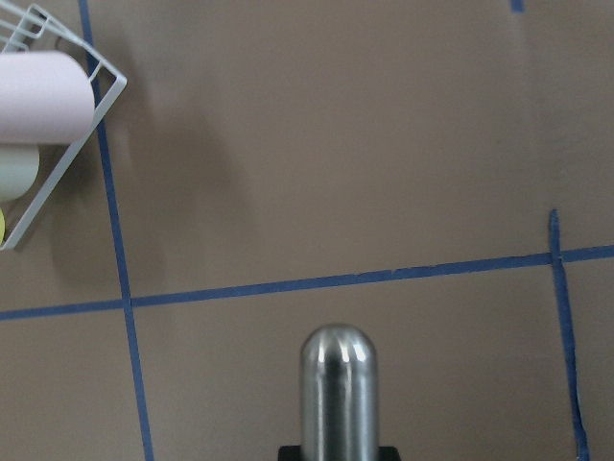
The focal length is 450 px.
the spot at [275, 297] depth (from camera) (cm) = 41.7
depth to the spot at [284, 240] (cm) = 41.4
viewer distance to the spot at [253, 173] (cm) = 41.7
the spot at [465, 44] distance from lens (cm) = 37.4
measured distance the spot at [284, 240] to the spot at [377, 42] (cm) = 19.3
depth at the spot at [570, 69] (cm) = 35.9
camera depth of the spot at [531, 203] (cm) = 36.9
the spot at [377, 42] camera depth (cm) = 38.9
